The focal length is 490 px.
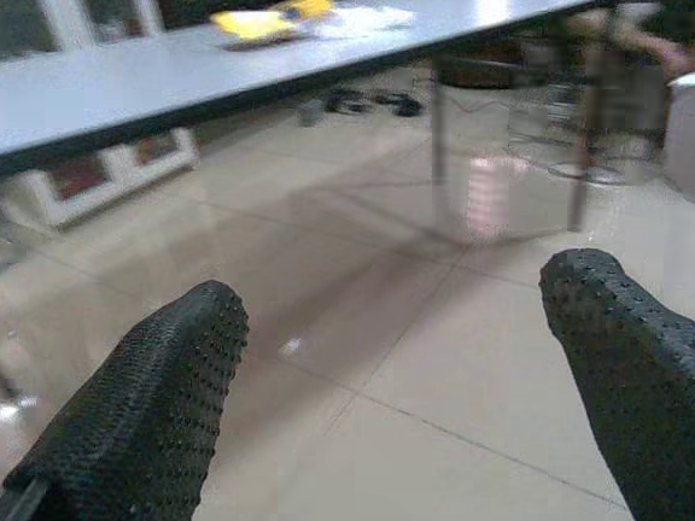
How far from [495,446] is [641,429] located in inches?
35.85

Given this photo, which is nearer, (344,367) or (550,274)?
(550,274)

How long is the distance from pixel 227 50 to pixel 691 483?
2.704 ft

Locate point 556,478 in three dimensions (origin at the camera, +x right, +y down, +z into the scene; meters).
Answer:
(0.363, 0.378, 0.834)

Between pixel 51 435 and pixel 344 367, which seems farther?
pixel 344 367

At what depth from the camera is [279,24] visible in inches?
30.42

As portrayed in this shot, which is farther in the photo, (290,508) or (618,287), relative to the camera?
(290,508)

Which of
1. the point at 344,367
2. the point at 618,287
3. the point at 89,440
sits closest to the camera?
the point at 89,440

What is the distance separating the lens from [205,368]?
82mm

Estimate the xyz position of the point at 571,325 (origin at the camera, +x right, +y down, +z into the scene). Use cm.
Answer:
(4.1, 1.2, 8.8)

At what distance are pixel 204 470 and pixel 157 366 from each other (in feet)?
0.08

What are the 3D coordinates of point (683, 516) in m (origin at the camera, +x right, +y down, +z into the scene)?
(0.043, 0.033, 0.061)

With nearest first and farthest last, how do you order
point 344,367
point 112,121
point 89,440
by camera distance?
point 89,440 < point 112,121 < point 344,367

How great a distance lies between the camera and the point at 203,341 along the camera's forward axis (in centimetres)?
8.2

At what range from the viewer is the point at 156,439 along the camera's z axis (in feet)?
0.21

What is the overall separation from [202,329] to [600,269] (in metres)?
0.07

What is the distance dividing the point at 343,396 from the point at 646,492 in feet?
3.19

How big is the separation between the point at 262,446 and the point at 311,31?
2.457 ft

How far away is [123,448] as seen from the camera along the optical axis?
0.191 ft

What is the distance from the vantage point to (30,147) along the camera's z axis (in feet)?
1.47

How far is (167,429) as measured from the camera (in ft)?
0.22

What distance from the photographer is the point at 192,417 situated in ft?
0.25

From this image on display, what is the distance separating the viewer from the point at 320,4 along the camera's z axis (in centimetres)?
81.1
